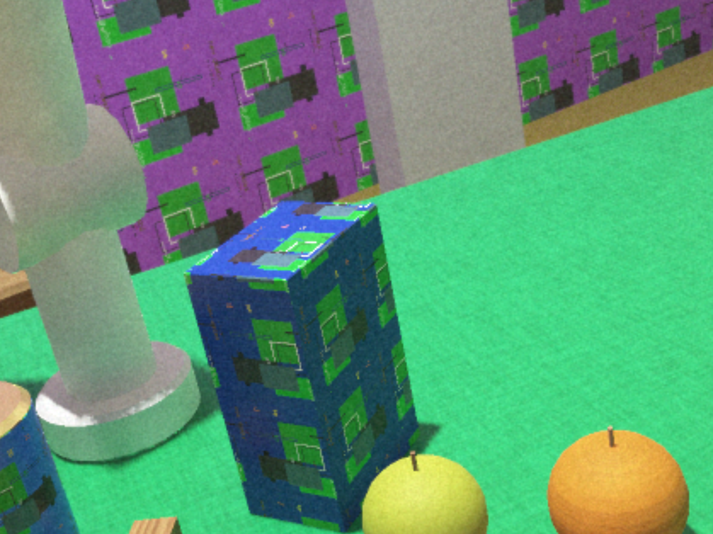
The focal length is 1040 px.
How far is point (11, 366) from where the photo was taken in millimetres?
843

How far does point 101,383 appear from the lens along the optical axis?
683 mm

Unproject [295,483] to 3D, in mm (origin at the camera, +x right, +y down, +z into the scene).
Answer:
(-34, 119, 572)

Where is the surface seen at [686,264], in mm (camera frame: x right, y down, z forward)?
(251, -2, 788)

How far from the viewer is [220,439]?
0.68 meters

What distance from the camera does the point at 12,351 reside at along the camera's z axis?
2.850ft

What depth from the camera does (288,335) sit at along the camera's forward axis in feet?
1.72

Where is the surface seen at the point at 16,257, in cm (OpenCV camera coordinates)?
(-20.3, -0.6, 62.5)

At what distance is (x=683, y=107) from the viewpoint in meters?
1.12

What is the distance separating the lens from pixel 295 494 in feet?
1.89

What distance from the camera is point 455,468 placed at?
512 mm

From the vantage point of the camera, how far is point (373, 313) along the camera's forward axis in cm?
58.5
